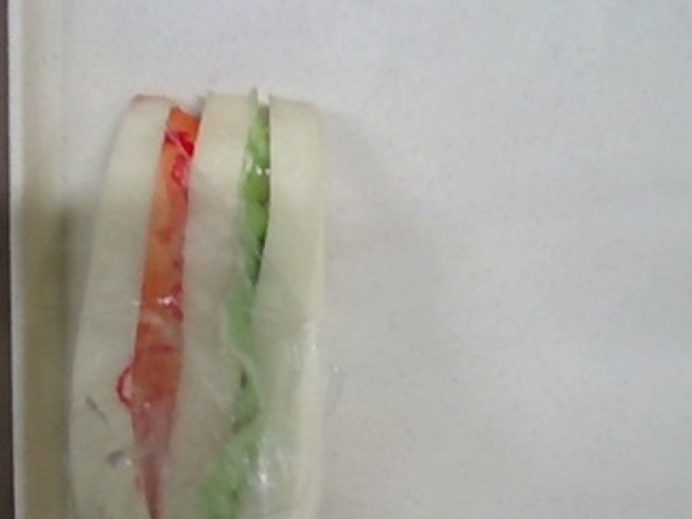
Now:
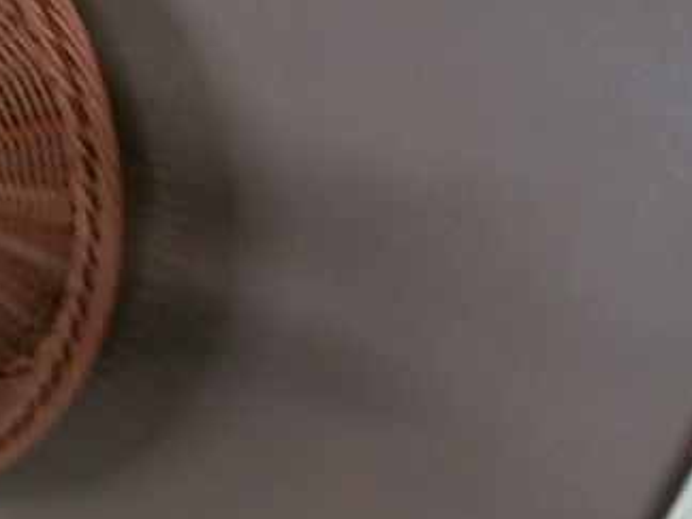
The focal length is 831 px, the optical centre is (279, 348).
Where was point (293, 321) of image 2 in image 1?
out of view
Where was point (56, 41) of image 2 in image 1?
out of view
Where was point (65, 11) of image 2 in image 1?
out of view
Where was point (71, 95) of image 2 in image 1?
out of view
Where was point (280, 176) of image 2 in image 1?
out of view
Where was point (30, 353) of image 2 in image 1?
out of view
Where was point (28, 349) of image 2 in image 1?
out of view
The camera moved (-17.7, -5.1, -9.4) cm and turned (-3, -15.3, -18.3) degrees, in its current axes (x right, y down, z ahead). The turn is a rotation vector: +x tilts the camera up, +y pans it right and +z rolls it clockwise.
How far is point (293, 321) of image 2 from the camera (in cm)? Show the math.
Match in image 1: out of view, so can't triangulate
Depth by eye ≈ 37.6 cm
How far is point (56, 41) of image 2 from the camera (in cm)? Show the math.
Match in image 1: out of view, so can't triangulate
Depth by eye ≈ 31.0 cm
